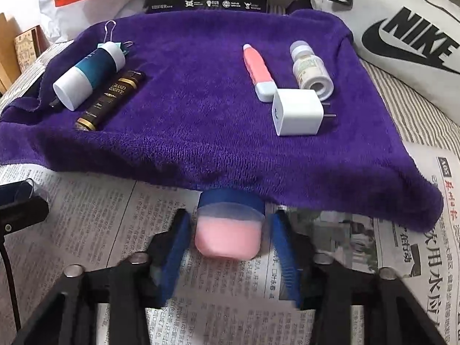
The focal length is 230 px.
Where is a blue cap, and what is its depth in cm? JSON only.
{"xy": [221, 195], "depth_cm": 11.5}
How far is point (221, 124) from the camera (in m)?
0.162
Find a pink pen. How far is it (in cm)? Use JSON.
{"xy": [266, 87], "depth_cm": 16.9}
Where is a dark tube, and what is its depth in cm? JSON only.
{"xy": [127, 83], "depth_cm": 18.1}
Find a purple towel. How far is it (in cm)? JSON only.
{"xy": [197, 127], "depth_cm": 16.0}
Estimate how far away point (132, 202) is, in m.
0.132
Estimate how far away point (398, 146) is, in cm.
10.8
